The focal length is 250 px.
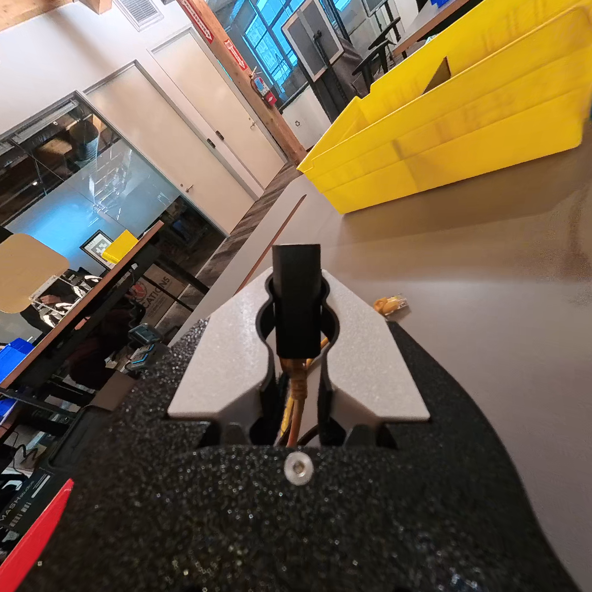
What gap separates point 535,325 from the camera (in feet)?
0.505

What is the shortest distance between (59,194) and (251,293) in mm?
4125

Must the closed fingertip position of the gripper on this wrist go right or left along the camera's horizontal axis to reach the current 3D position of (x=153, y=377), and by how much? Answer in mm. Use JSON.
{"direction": "left", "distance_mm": 41}

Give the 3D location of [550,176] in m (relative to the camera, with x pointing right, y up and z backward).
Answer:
(0.217, 0.102, -0.212)

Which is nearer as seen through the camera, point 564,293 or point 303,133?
point 564,293

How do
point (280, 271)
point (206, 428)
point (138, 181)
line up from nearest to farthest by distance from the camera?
point (206, 428) → point (280, 271) → point (138, 181)

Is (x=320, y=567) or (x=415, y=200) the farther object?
(x=415, y=200)

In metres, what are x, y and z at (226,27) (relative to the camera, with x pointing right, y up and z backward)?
(-1.162, 4.507, -4.170)

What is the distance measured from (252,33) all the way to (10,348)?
5690 millimetres

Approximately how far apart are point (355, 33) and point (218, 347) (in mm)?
5463

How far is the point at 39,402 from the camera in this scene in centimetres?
114.3

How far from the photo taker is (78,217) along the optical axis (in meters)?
3.031

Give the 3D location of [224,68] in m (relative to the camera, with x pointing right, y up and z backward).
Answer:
(-1.231, 3.884, -4.248)

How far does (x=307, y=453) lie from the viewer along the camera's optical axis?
5.2cm

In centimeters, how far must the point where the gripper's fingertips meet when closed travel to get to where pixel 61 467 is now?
40.5

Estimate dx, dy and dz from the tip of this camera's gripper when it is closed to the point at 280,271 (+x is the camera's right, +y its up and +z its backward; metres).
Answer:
(-0.007, -0.007, 0.046)

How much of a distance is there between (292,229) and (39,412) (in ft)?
6.320

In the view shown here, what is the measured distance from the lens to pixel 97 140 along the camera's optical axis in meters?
3.159

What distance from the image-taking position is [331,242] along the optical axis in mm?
384

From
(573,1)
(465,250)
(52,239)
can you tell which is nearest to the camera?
(465,250)

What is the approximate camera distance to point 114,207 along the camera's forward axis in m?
3.265

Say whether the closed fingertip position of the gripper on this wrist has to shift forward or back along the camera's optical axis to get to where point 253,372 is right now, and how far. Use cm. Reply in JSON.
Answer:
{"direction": "back", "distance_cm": 7.8}

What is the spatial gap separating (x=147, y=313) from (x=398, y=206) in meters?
3.902

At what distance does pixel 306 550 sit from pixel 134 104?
4.797m

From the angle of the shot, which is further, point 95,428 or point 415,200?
point 95,428

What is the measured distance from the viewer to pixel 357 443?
0.185 ft

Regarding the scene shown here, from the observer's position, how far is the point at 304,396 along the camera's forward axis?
0.412 feet
